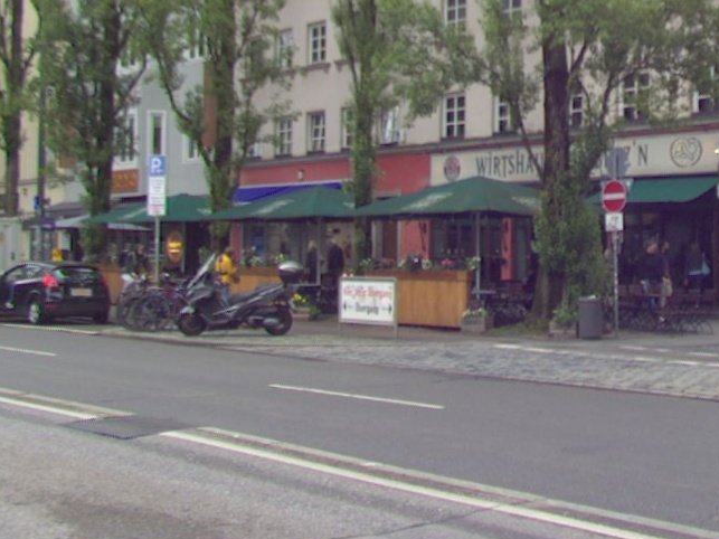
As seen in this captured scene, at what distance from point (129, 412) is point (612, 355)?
8.39 meters

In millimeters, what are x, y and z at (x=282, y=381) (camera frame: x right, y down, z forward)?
(-891, 1354, 14461)

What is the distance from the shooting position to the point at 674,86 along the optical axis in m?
21.2

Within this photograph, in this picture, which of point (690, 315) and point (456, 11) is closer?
point (690, 315)

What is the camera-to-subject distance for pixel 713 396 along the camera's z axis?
40.0ft

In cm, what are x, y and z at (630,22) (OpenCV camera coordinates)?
(419, -374, 1683)

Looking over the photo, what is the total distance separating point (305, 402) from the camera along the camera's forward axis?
12050 mm

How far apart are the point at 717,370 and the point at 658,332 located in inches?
325

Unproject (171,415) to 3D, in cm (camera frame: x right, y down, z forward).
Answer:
(-167, 130, 1099)

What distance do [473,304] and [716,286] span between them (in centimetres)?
686

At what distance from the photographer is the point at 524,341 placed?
2038cm

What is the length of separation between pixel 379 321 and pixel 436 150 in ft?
46.8

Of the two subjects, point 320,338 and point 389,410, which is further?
point 320,338

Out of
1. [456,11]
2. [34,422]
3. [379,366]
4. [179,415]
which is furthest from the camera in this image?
[456,11]

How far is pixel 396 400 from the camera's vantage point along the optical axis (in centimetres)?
1227

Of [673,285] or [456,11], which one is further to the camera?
[456,11]

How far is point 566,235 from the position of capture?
68.6 feet

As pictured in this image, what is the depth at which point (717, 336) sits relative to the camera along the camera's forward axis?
21669mm

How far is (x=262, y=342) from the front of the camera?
69.3 ft

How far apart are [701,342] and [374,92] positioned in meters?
9.57

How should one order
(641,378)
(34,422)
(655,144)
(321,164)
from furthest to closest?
(321,164) → (655,144) → (641,378) → (34,422)

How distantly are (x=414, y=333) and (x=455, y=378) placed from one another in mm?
8252

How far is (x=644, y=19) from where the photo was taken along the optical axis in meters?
17.1
